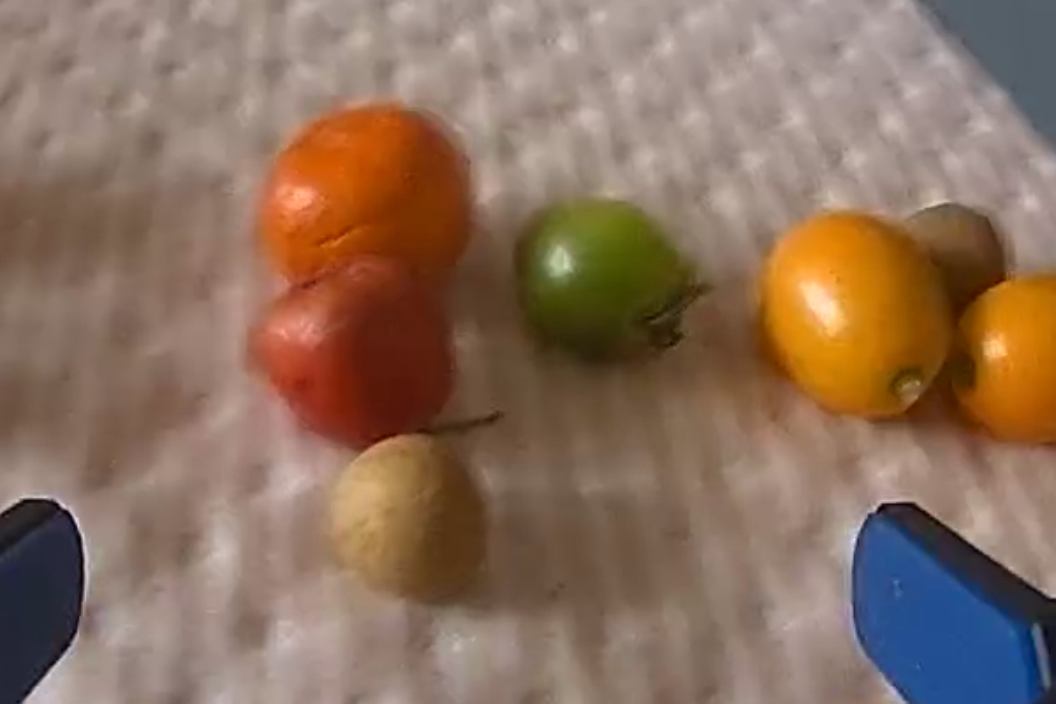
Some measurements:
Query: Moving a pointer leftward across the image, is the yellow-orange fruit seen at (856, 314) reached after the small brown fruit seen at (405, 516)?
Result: no
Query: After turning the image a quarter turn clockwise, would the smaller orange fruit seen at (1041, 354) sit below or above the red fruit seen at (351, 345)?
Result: below
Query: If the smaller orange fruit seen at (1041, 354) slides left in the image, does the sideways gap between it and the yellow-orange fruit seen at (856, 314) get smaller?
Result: yes
